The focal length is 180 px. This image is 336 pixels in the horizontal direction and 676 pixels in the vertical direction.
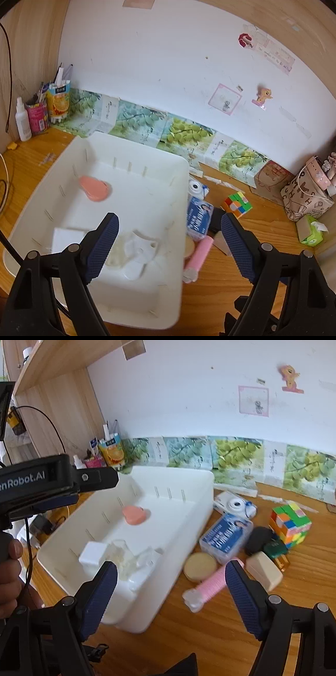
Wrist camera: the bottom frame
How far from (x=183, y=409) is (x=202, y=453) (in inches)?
5.54

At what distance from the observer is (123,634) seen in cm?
21.7

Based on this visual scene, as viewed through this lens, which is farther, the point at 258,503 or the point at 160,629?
the point at 258,503

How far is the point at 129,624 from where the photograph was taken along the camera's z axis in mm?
174

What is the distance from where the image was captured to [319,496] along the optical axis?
0.324 metres

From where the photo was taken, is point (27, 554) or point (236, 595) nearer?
point (236, 595)

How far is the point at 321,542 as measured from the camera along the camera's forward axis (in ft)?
0.800

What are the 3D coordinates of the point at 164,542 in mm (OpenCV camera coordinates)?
(-6, 65, 342)

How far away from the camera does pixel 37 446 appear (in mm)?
445

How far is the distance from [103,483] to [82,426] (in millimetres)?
574

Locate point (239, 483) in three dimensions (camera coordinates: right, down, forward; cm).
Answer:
(17.9, -6.3, 42.9)

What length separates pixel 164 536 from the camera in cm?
35.4

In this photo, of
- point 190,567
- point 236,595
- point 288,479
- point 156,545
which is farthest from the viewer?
point 288,479

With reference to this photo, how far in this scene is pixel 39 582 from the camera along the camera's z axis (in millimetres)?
320

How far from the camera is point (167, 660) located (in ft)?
0.580

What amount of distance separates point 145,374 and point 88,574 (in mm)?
535

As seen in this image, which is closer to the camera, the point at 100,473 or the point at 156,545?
the point at 100,473

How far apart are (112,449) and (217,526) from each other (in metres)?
0.467

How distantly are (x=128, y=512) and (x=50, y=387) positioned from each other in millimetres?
513

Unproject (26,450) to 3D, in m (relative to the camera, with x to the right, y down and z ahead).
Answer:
(-0.507, -0.212, 0.477)

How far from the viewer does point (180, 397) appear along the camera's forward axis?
1.385ft

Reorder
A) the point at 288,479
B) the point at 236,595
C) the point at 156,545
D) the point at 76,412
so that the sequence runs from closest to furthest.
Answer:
1. the point at 236,595
2. the point at 156,545
3. the point at 288,479
4. the point at 76,412

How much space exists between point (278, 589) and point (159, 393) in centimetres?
53.7
